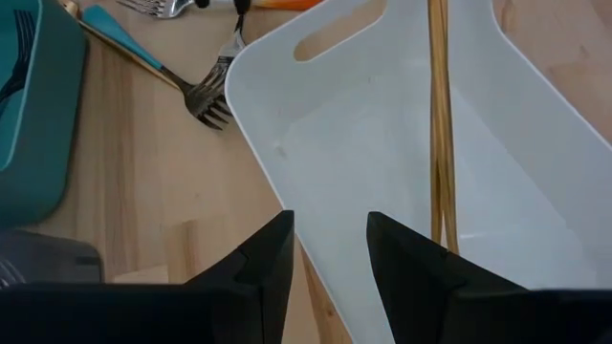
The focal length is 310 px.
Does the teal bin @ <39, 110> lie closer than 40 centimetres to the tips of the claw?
yes

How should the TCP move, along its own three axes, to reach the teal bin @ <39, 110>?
19.5 centimetres left; 2.5 centimetres up; 11.6 centimetres forward

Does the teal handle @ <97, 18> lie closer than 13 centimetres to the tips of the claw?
no

